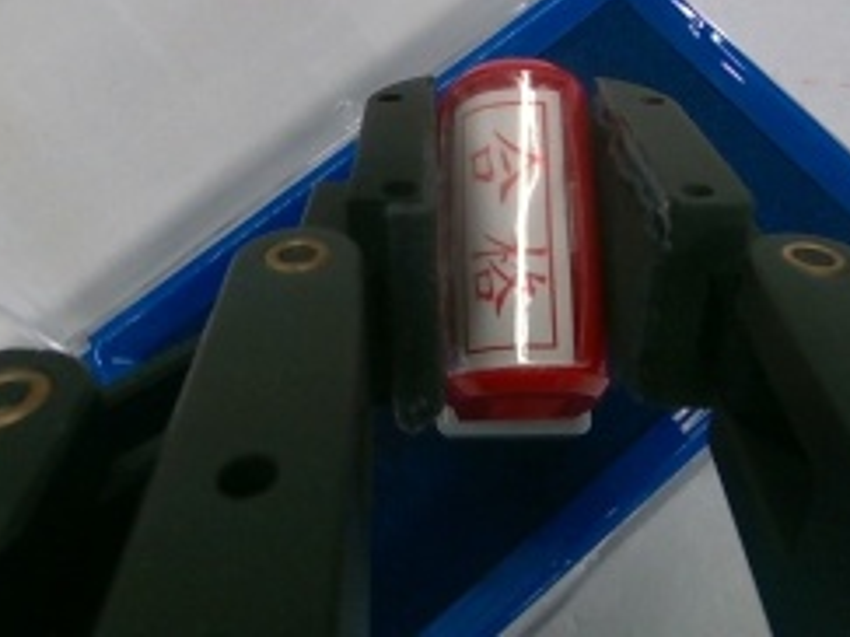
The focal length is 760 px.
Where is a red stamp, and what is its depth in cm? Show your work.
Pixel: (519, 250)
Edge pixels: (522, 61), (522, 435)
Size in the image = 435 - 61 = 374 px
Actual size ≈ 5.3 cm
Distance = focal length × actual size / size in the image = 760 × 5.3 / 374 = 10.8 cm
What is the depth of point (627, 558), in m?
0.14
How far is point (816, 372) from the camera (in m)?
0.06
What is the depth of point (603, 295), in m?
0.10
